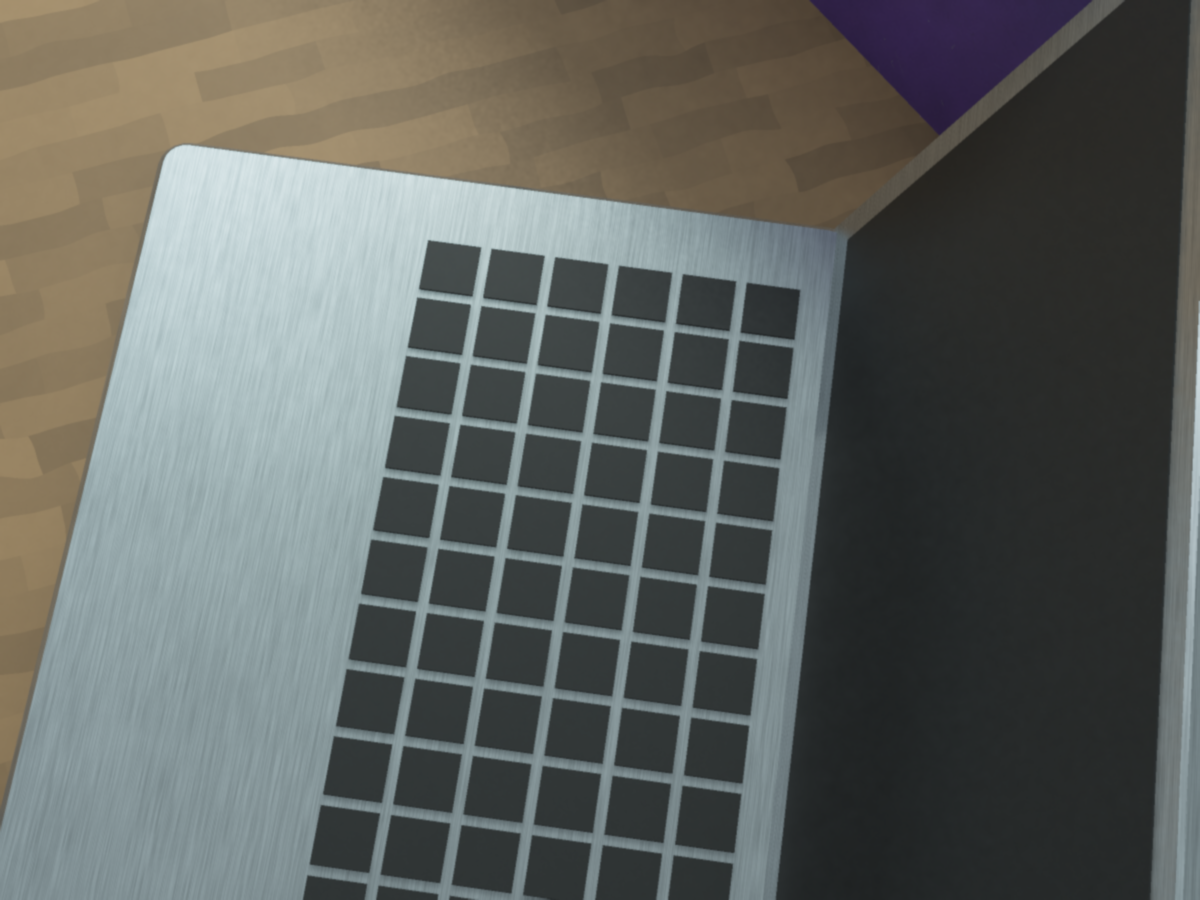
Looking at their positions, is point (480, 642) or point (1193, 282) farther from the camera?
point (480, 642)

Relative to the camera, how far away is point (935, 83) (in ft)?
2.19

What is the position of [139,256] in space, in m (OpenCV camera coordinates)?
(-0.136, -0.057, 0.652)

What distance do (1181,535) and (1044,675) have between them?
51 mm

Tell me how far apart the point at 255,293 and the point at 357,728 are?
0.444 ft

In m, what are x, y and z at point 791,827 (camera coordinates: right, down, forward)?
(0.050, 0.099, 0.578)

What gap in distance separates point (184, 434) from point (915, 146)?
24.0 cm

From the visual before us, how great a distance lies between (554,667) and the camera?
60.7 cm

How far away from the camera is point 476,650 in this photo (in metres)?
0.61

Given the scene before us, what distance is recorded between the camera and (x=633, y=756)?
59.7 centimetres

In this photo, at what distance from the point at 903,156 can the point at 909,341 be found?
0.12 metres

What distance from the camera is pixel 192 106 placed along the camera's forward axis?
685mm

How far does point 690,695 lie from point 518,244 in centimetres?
14.6

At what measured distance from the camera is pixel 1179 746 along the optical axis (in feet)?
1.38

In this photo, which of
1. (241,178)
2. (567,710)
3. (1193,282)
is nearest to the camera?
(1193,282)

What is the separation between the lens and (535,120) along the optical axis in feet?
2.25

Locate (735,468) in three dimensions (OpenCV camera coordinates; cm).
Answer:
(3.9, 0.5, 62.9)

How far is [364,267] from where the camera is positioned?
25.67 inches

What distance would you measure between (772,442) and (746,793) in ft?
0.34

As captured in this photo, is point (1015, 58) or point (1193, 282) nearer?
point (1193, 282)

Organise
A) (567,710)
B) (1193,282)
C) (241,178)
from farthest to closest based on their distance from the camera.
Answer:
(241,178) → (567,710) → (1193,282)

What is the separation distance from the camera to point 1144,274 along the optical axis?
0.48 metres
